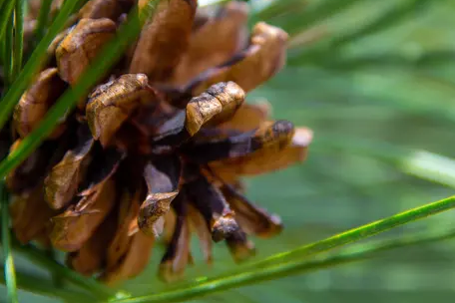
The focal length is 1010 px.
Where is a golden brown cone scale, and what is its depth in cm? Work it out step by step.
Location: (266, 157)
Edges: (217, 173), (309, 144)
Apparent size = √((309 - 217)² + (173 - 144)²) = 96 px
Physical size ≈ 1.5 cm
Distance from the camera = focal length × physical size / apparent size = 1010 × 1.5 / 96 = 15.8 cm
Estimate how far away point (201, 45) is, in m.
0.169
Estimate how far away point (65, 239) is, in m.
0.146
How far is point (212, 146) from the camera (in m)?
0.150
